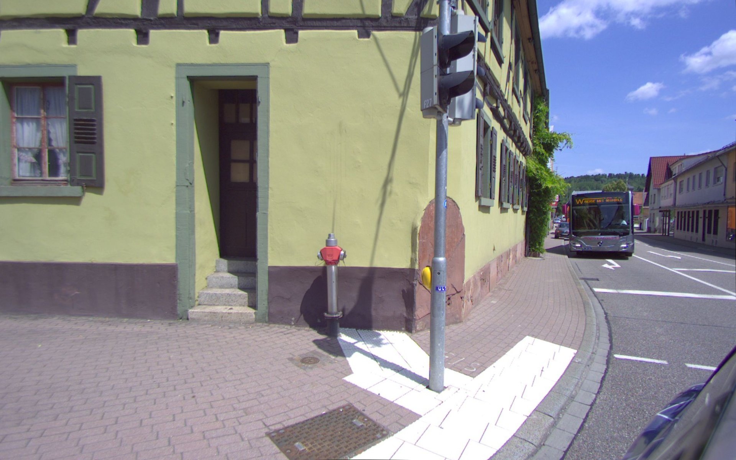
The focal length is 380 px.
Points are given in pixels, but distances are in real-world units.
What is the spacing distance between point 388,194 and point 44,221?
181 inches

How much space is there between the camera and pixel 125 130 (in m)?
5.00

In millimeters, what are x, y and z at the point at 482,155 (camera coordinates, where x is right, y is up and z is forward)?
(1953, 1114, 6252)

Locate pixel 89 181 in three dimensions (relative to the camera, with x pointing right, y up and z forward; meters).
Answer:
(-3.60, 0.56, 5.01)

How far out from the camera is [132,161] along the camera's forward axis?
501 cm

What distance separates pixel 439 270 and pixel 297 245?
1894 mm

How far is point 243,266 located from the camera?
578cm

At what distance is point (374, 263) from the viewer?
4.92 meters

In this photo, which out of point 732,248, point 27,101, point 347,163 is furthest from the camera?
point 732,248

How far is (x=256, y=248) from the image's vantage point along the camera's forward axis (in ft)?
16.4

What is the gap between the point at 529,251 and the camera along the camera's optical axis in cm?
1581

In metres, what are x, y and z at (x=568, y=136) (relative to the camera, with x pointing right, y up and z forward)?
(8.17, 3.40, 15.13)

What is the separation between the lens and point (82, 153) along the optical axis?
5012 mm

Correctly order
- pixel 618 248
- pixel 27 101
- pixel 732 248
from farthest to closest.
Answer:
pixel 732 248 > pixel 618 248 > pixel 27 101

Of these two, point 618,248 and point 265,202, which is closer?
point 265,202

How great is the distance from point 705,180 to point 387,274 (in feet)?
140

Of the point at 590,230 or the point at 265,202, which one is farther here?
the point at 590,230

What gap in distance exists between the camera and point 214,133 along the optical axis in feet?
18.9

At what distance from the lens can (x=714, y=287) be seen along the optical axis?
9.01 metres

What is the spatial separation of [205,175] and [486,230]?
506 centimetres

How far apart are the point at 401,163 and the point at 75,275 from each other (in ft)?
14.9

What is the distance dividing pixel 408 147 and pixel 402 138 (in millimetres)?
135

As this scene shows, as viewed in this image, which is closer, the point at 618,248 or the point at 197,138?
the point at 197,138
